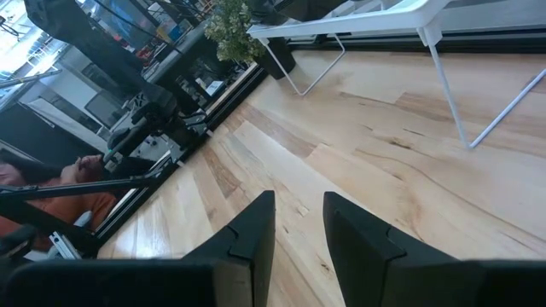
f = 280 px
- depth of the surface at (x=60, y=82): 3391 millimeters
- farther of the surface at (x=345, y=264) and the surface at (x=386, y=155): the surface at (x=386, y=155)
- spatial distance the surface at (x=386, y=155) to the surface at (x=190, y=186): 420 millimeters
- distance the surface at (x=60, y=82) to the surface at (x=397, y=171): 4245 millimeters
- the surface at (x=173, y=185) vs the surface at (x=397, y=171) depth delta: 368 millimeters
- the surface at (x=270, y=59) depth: 604 millimeters
